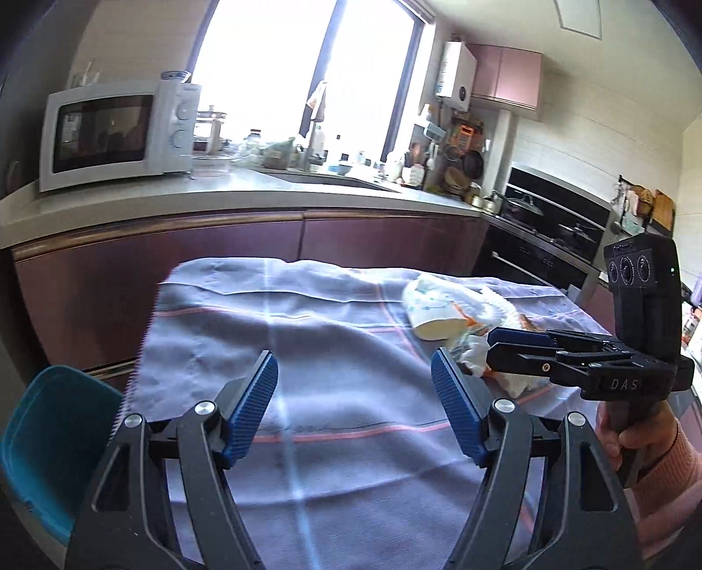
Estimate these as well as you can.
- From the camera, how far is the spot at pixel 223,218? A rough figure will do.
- ~518 mm.
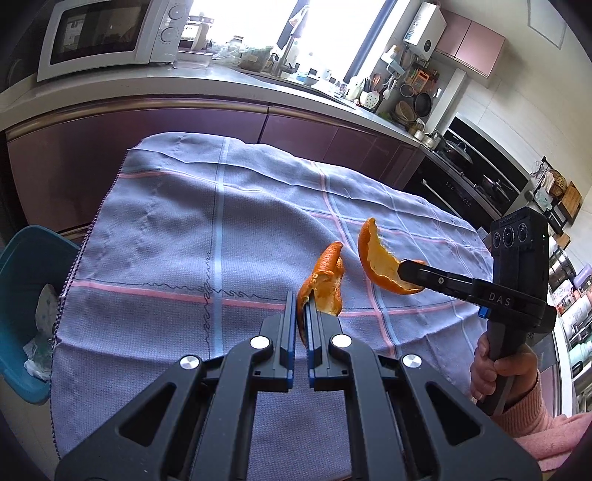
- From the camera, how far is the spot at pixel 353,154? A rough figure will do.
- ~1027 mm.
